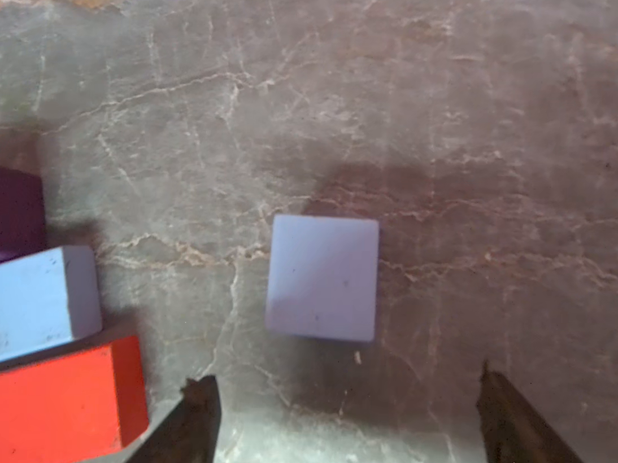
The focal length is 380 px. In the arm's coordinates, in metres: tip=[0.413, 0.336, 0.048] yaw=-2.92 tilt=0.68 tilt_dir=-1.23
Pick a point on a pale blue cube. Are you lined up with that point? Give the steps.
Pale blue cube: pixel (322, 277)
Spot straight below the gripper: (357, 370)
Gap right in the image ≈ -0.007 m
Gap up in the image ≈ 0.028 m
Image right, in the arm's axes = (cos(yaw), sin(yaw)) = (cos(-2.92), sin(-2.92)) = (-0.976, -0.220)
Image up, in the arm's axes = (-sin(yaw), cos(yaw)) = (0.220, -0.976)
Move = gap right × image right + gap up × image up = -0.007 × (-0.976, -0.220) + 0.028 × (0.220, -0.976) = (0.013, -0.026) m
Goal = tip + move = (0.413, 0.336) + (0.013, -0.026) = (0.426, 0.310) m
Distance to move = √(0.013² + (-0.026)²) = 0.029 m
Lined up (within 0.02 m)? 0.029 ≥ 0.02, so no
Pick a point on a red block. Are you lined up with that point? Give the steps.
Red block: pixel (37, 414)
Spot straight below the gripper: (357, 370)
Gap right in the image ≈ -0.097 m
Gap up in the image ≈ -0.011 m
Image right, in the arm's axes = (cos(yaw), sin(yaw)) = (cos(-2.92), sin(-2.92)) = (-0.976, -0.220)
Image up, in the arm's axes = (-sin(yaw), cos(yaw)) = (0.220, -0.976)
Move = gap right × image right + gap up × image up = -0.097 × (-0.976, -0.220) + (-0.011) × (0.220, -0.976) = (0.092, 0.032) m
Goal = tip + move = (0.413, 0.336) + (0.092, 0.032) = (0.505, 0.368) m
Distance to move = √(0.092² + 0.032²) = 0.097 m
Lined up (within 0.02 m)? 0.097 ≥ 0.02, so no
